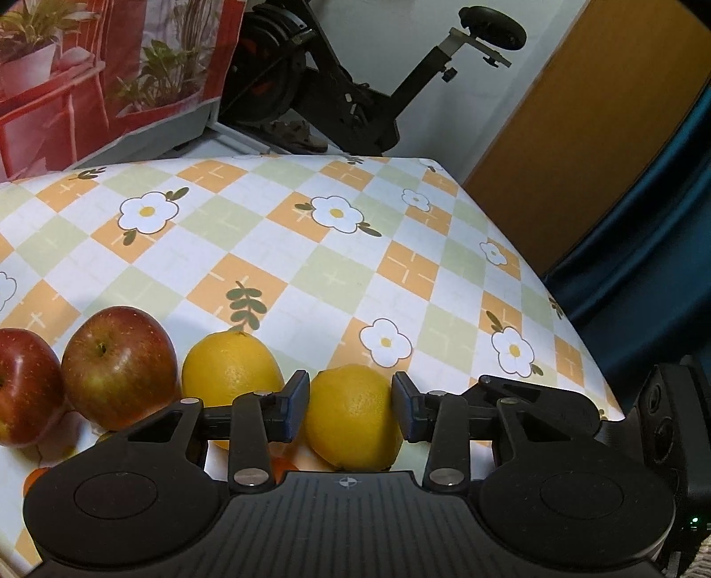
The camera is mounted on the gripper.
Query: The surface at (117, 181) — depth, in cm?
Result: Approx. 25.1 centimetres.
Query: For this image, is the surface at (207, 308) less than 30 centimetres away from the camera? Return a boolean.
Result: True
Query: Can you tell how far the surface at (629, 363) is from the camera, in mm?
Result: Approx. 435 millimetres.
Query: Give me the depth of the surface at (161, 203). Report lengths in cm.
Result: Approx. 25.4 centimetres.
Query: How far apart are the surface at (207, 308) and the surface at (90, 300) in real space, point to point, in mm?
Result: Approx. 91 millimetres.
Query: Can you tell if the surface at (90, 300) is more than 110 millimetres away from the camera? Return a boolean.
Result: True
